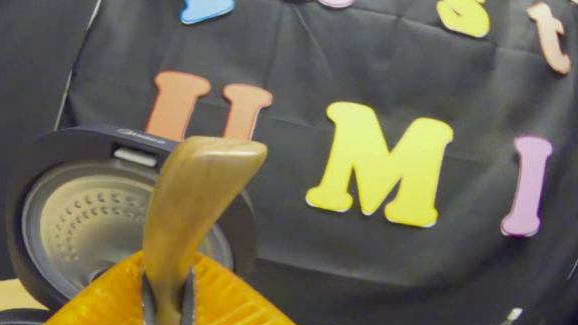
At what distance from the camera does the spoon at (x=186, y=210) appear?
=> 9.9 cm
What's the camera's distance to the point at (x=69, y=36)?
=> 74.5 cm
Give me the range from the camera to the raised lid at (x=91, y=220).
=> 21.6 cm
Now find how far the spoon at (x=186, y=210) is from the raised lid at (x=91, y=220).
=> 17.2 cm
